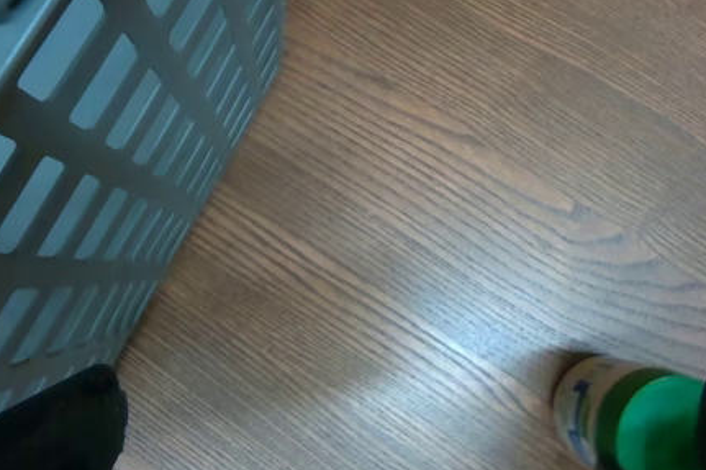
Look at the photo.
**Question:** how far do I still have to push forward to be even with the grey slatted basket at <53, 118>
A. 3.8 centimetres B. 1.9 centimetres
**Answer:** A. 3.8 centimetres

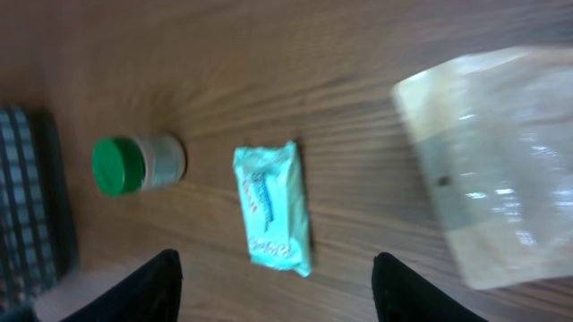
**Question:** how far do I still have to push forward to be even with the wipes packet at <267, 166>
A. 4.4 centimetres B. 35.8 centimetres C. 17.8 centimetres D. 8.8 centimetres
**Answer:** C. 17.8 centimetres

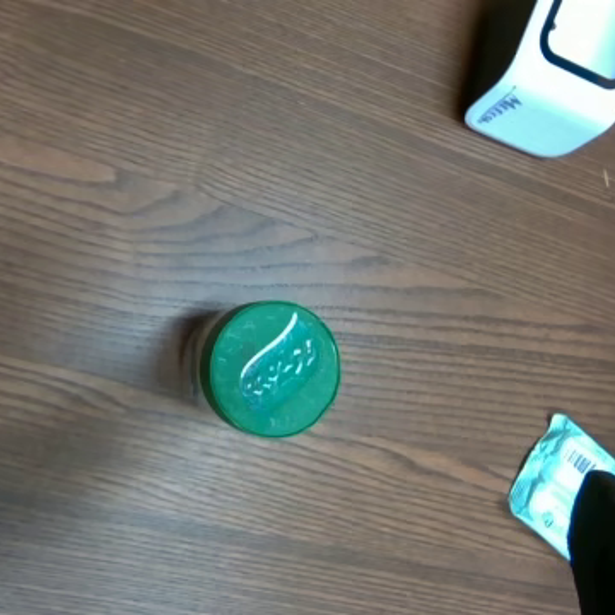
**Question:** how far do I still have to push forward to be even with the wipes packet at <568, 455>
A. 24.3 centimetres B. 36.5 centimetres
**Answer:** A. 24.3 centimetres

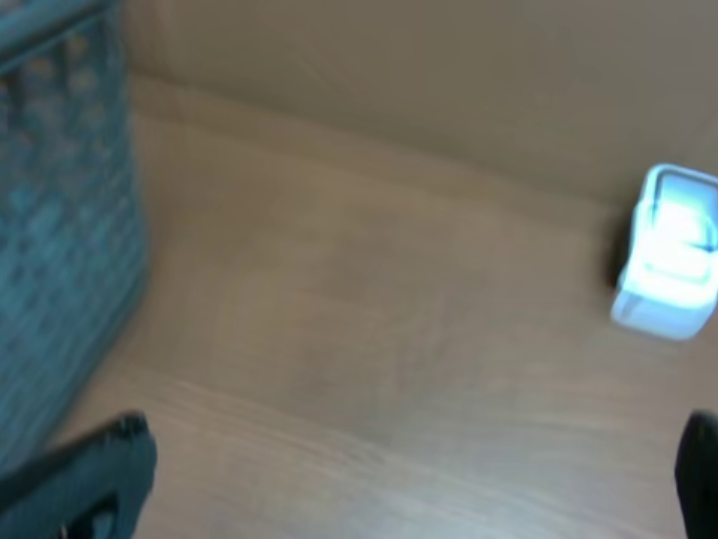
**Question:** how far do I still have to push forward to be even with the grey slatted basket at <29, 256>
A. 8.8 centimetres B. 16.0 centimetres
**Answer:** B. 16.0 centimetres

